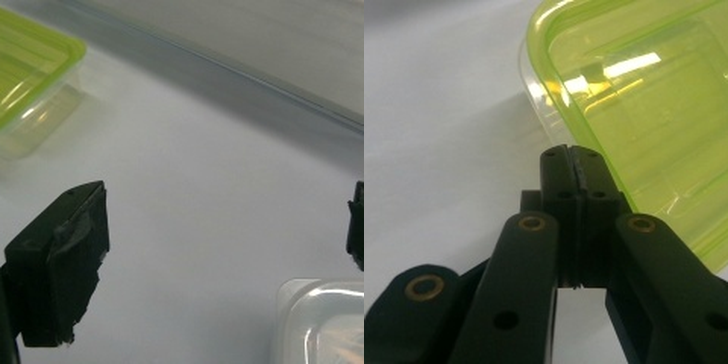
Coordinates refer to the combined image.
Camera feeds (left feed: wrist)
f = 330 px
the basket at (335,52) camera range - 28.2 cm
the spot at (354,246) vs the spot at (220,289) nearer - the spot at (354,246)
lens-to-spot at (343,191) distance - 23.3 cm
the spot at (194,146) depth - 26.5 cm
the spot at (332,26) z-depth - 29.8 cm
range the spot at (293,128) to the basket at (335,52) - 8.5 cm
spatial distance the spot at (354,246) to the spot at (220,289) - 13.2 cm
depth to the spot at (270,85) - 28.1 cm
